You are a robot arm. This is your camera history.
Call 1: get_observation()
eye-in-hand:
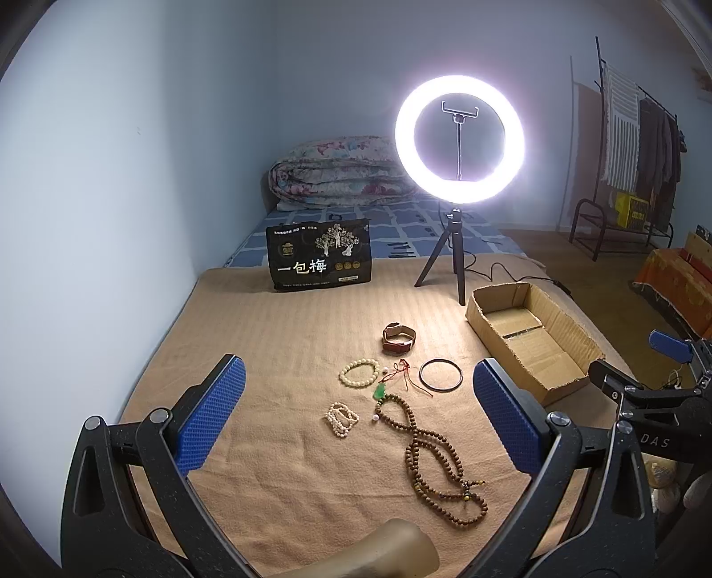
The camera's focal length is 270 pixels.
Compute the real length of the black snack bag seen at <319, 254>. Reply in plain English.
Roughly 23.6 cm.

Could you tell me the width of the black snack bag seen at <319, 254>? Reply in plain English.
Approximately 15.2 cm.

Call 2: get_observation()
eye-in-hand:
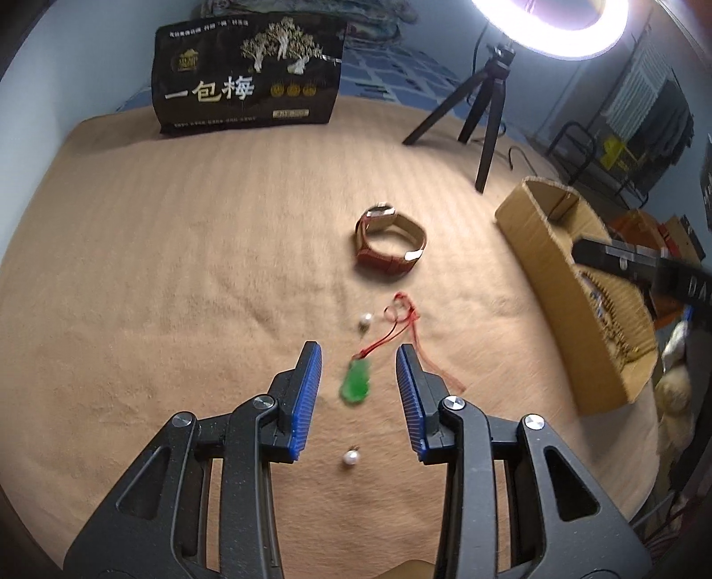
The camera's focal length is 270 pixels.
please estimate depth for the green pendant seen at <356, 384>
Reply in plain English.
Its depth is about 16.4 cm.

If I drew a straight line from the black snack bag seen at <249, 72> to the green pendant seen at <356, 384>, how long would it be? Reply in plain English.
About 33.9 cm, straight-line.

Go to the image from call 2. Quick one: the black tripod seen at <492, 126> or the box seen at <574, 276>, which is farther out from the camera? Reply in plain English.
Probably the black tripod.

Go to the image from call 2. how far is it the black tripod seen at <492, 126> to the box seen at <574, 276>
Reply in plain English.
Straight line: 21.2 cm.

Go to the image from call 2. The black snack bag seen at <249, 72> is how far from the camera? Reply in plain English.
Maybe 23.2 cm.

